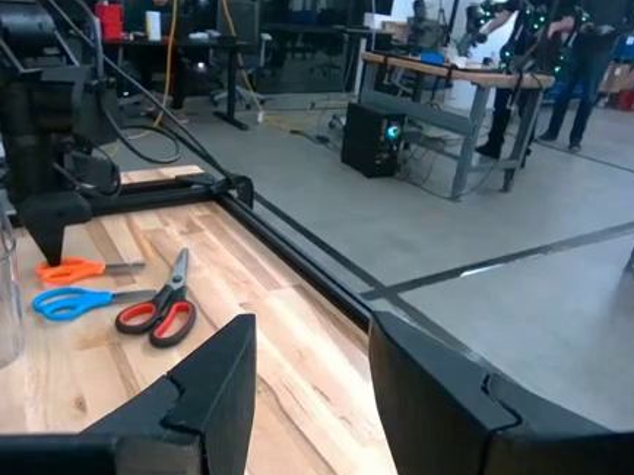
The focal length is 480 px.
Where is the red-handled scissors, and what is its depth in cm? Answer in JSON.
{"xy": [73, 269], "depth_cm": 56.0}
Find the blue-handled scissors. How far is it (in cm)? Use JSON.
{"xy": [65, 303], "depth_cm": 49.4}
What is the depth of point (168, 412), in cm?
6.3
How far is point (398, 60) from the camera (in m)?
3.386
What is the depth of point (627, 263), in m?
2.668
